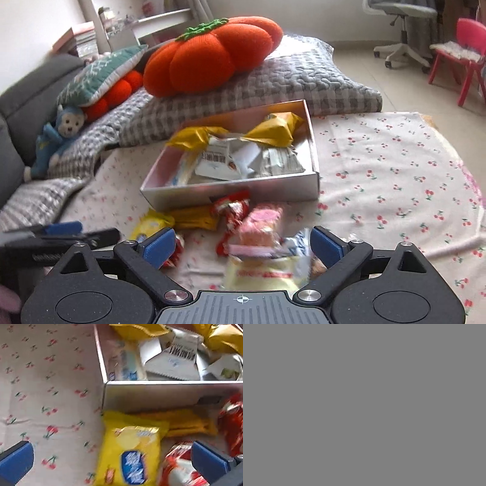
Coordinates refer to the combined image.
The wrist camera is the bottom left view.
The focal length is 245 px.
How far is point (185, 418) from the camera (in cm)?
26.1
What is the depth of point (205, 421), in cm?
26.1
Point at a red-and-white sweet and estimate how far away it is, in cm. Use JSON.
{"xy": [180, 474], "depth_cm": 19.2}
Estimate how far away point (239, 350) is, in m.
0.317
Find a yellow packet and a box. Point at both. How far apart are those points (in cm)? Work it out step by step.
Yellow packet: pixel (130, 461), depth ~ 20.7 cm
Box: pixel (193, 389), depth ~ 25.5 cm
Gap across the image ~ 9.5 cm
Depth gap = 25.5 - 20.7 = 4.8 cm
Straight-line distance = sqrt(gap across the image**2 + depth gap**2) = sqrt(9.5**2 + 4.8**2) = 10.6 cm
